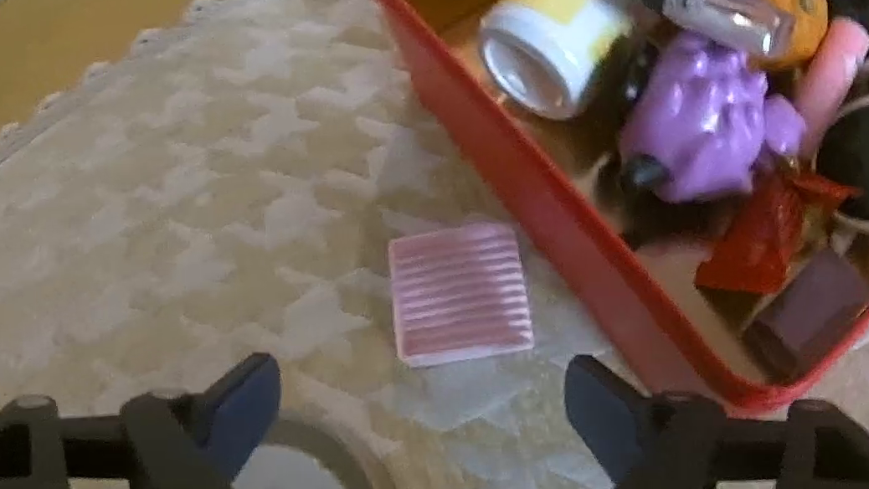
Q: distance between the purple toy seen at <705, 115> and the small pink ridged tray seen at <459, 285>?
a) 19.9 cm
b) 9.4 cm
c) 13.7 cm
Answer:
b
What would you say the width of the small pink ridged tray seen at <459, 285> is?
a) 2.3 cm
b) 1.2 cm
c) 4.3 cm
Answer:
c
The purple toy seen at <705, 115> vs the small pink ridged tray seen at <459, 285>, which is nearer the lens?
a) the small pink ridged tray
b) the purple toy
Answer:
b
